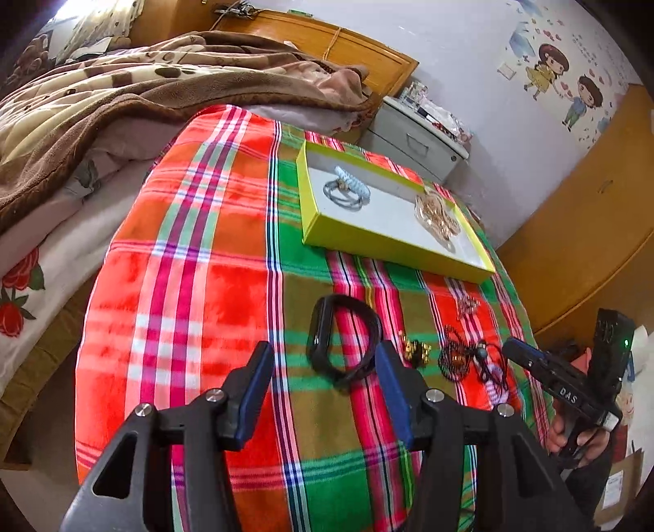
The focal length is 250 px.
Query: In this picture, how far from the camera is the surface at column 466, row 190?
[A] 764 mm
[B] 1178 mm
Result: B
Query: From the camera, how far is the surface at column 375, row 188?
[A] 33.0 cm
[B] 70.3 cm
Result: A
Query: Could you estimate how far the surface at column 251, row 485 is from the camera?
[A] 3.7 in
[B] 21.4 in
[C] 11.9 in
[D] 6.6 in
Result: A
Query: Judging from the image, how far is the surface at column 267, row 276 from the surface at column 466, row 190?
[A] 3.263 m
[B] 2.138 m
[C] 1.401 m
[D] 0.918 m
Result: C
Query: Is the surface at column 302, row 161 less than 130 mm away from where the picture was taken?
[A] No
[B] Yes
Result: A
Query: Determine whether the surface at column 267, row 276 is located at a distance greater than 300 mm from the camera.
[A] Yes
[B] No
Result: B
